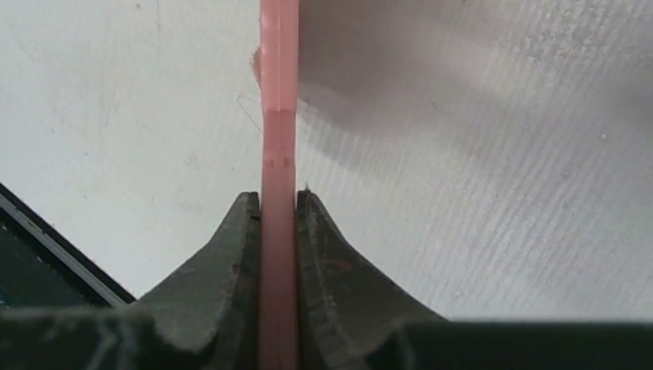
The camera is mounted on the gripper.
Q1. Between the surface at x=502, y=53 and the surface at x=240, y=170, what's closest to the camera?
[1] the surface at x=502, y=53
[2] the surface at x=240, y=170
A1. 1

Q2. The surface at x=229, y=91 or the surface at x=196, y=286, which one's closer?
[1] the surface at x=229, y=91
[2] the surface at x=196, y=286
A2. 2

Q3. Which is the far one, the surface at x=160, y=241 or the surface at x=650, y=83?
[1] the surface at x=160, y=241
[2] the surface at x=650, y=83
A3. 1

